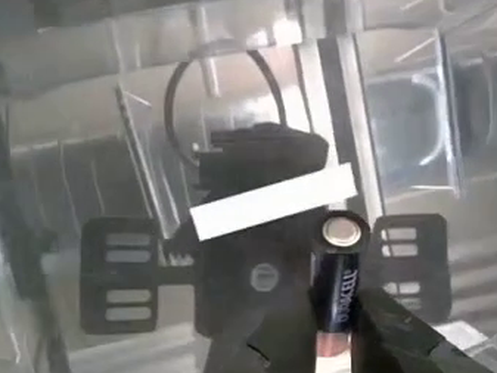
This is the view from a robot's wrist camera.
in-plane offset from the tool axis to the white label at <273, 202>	Left 0.01 metres; up 0.02 metres.
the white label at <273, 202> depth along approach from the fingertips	0.02 metres.
